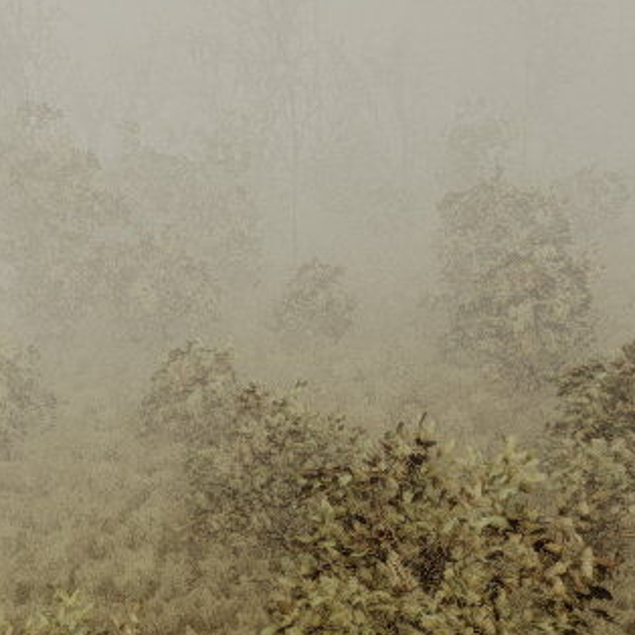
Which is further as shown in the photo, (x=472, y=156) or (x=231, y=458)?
(x=472, y=156)

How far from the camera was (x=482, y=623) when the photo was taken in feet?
17.2

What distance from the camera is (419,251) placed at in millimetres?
25589

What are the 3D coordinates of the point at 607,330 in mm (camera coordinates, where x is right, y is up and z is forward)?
(6272, -440, 16251)

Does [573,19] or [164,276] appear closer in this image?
[164,276]

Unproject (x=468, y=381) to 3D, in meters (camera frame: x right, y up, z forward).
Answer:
(2.84, -1.35, 13.65)

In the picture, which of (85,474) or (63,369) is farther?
(63,369)

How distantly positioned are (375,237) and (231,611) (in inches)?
877

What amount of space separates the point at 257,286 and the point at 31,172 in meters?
8.76

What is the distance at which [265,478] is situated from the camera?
7.94 meters

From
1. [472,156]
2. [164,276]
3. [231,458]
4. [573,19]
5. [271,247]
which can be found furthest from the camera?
[573,19]

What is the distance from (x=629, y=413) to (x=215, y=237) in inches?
591

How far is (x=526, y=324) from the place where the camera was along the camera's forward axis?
13.3 metres

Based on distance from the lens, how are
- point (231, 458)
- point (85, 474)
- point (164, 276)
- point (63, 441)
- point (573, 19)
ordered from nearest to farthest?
point (231, 458)
point (85, 474)
point (63, 441)
point (164, 276)
point (573, 19)

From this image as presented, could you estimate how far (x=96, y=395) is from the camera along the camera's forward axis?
13.4 meters

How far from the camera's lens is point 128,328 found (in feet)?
60.3

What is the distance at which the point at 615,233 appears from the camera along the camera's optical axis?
86.1 ft

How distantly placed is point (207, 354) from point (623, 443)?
652 centimetres

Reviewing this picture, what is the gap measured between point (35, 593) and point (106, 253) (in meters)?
10.2

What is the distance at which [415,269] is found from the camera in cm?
2272

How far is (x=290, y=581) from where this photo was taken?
525 cm
